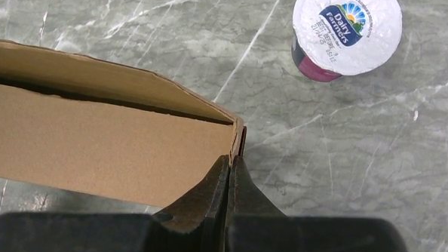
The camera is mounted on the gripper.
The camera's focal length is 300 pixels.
> Rotating the image by a full turn, which half holds the yogurt cup, right or left? Answer in JSON.
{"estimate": "right"}
> Which of the gripper's sides, right or left, faces the yogurt cup from the wrist camera's view? Answer in JSON.
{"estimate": "right"}
